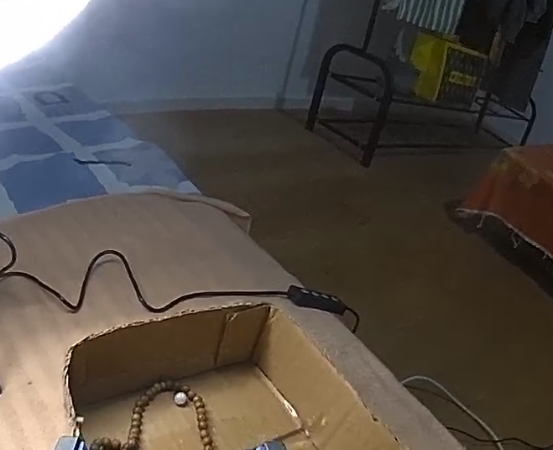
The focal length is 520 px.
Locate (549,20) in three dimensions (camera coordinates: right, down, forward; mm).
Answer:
(1316, -1000, 2067)

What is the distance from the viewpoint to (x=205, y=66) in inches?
75.85

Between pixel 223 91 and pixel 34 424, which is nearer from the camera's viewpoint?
pixel 34 424

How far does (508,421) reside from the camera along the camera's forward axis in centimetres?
93.3

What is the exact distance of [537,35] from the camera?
210.6cm

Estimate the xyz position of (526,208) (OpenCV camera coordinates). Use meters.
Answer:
(0.796, -0.083, 1.509)

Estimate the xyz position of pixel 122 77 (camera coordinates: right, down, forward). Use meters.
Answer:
(-0.515, -0.535, 1.727)

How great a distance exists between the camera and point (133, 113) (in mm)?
1814

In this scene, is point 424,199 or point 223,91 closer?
point 424,199

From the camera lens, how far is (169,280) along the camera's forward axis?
48.9 centimetres

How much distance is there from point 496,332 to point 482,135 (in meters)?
2.08

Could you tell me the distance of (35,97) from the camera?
0.91 meters

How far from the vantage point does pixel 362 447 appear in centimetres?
32.5

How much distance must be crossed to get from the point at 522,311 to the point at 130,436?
1297 mm

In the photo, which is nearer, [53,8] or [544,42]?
[53,8]

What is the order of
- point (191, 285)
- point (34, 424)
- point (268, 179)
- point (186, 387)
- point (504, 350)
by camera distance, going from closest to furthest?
point (34, 424) → point (186, 387) → point (191, 285) → point (504, 350) → point (268, 179)

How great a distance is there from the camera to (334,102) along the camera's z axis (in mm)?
2435

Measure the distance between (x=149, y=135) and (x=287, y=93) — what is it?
0.79 m

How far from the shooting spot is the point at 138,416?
1.072 ft

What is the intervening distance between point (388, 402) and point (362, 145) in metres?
1.56

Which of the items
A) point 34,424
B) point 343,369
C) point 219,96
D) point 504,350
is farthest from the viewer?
point 219,96

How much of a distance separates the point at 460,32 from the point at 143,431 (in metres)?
2.38

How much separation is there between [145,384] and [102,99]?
5.106 feet
